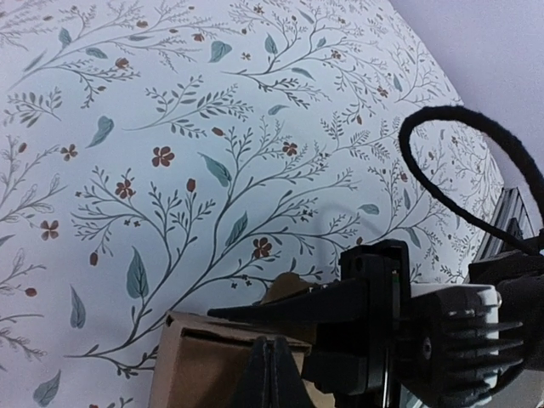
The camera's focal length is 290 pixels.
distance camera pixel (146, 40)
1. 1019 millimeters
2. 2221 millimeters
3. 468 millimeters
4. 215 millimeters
4
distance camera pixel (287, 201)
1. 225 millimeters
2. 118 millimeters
1
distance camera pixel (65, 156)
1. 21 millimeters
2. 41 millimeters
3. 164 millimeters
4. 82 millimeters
3
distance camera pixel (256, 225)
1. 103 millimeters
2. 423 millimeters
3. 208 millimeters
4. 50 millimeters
3
